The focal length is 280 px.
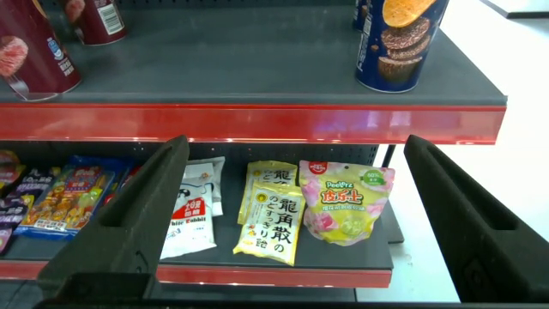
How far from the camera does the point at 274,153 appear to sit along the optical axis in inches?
30.68

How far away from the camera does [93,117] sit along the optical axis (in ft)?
0.96

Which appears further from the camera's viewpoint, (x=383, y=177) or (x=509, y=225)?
(x=383, y=177)

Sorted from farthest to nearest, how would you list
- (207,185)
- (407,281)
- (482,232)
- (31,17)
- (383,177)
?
1. (407,281)
2. (207,185)
3. (383,177)
4. (31,17)
5. (482,232)

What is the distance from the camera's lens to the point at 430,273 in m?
1.08

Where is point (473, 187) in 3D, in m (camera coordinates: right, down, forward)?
(0.067, 0.011, 0.093)

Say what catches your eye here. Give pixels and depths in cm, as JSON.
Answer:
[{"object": "snack bags", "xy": [274, 215], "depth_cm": 67.6}]

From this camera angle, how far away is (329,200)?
1.930ft

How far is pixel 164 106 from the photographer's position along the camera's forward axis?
0.941 ft

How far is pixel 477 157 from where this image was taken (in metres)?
1.52

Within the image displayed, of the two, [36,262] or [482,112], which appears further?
[36,262]

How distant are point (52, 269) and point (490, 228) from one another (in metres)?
0.11

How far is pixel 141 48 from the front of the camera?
0.38 meters

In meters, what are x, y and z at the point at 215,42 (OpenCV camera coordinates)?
(-0.078, -0.156, 0.393)

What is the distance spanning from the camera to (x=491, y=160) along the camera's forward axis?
1510 millimetres

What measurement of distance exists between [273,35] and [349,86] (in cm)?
16.5

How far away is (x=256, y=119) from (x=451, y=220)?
0.714 ft

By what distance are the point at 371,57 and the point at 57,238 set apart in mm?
744
